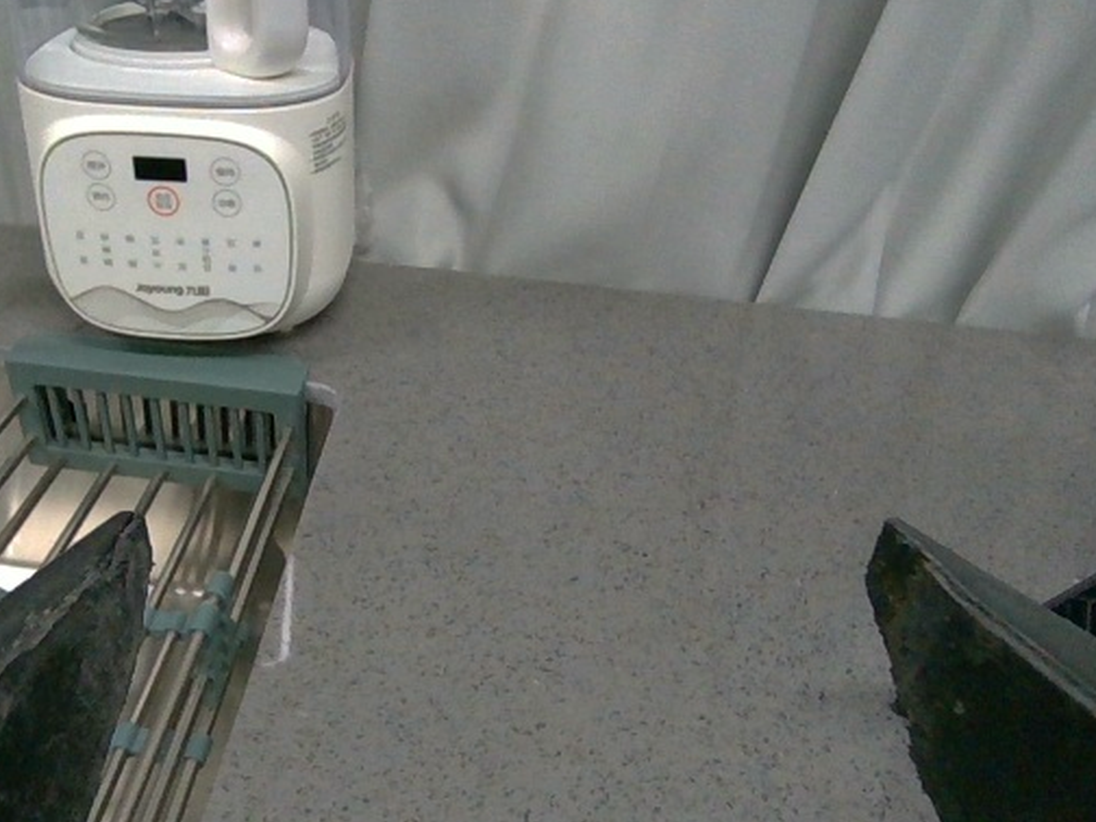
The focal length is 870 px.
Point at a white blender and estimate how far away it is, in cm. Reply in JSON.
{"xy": [188, 116], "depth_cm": 47.4}
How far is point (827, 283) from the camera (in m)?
0.679
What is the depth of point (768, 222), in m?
0.652
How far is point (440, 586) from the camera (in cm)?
41.6
